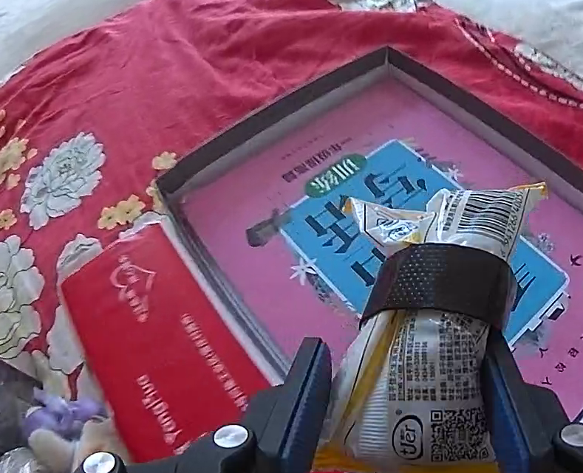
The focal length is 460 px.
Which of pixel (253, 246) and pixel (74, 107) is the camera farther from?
pixel (74, 107)
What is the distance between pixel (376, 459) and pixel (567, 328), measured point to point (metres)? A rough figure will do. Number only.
0.19
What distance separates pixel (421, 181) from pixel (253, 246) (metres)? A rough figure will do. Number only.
0.12
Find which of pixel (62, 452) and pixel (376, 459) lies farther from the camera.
pixel (62, 452)
